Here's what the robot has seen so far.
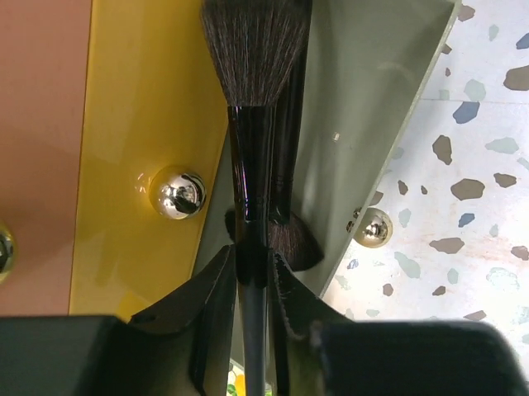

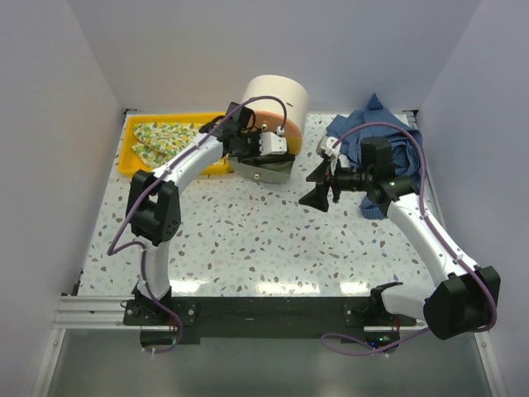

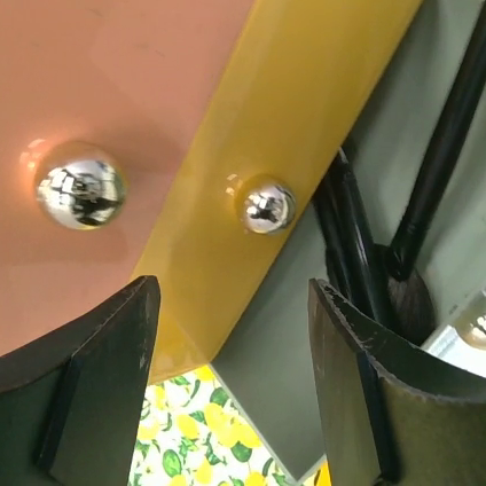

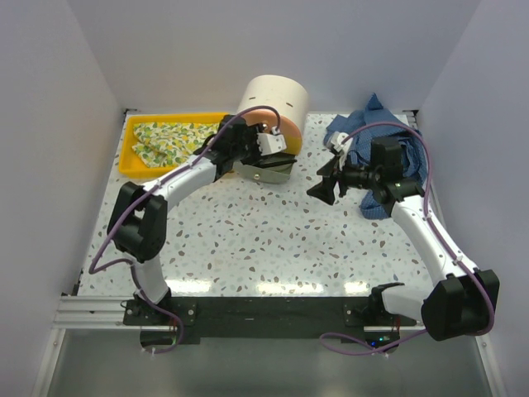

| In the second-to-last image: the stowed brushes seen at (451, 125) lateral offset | Right by 0.087 m. |
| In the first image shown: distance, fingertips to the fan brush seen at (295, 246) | 0.080 m. |
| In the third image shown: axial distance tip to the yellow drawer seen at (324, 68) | 0.064 m. |
